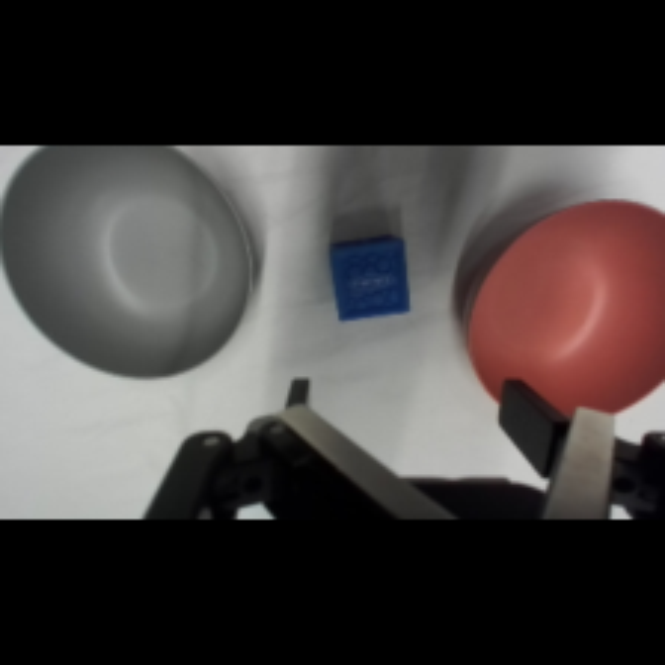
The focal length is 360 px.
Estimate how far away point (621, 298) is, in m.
0.31
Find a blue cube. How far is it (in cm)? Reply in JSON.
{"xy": [369, 277], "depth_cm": 27.2}
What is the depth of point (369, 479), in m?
0.08
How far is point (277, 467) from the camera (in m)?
0.10
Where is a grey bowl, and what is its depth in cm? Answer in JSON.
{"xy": [129, 259], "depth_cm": 31.0}
